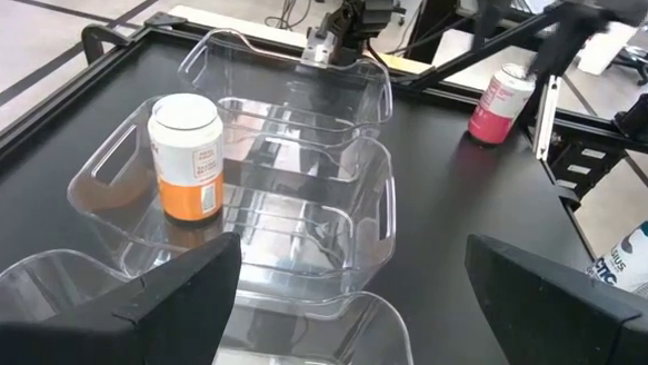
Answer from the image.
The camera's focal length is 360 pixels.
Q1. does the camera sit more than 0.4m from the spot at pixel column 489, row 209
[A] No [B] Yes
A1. [B] Yes

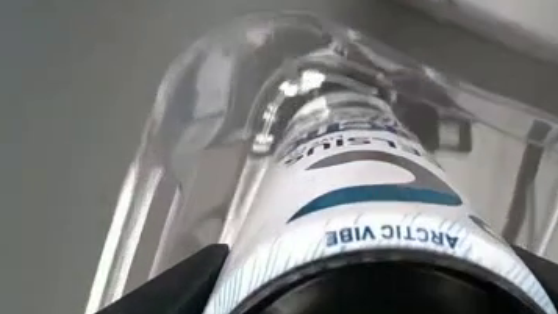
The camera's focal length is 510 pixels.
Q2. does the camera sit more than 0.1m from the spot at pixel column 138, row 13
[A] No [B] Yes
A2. [B] Yes

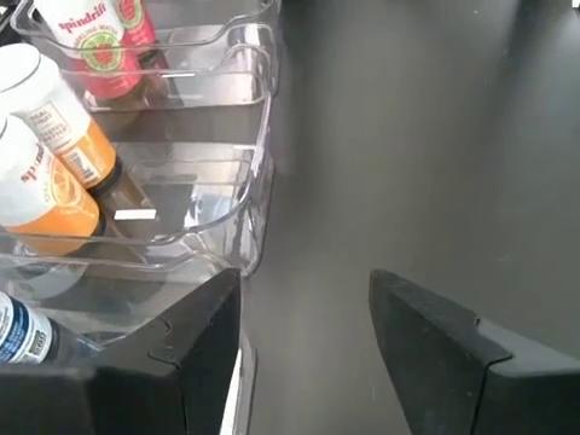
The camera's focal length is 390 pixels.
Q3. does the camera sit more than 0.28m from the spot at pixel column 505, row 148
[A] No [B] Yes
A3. [B] Yes

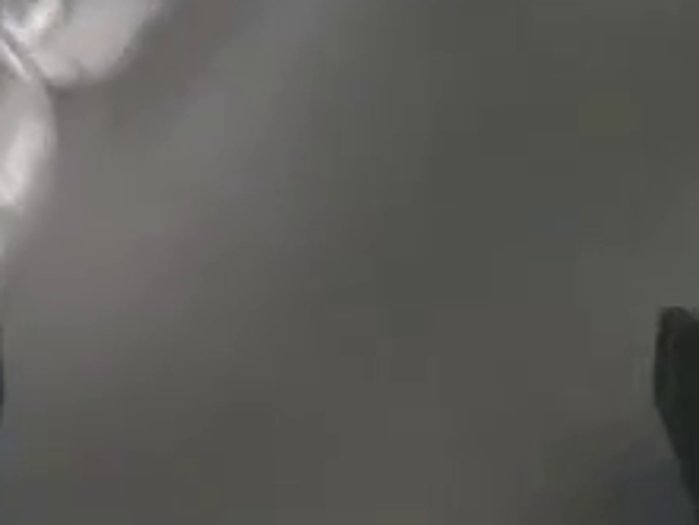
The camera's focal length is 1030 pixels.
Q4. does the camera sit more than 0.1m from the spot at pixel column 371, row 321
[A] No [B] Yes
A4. [B] Yes

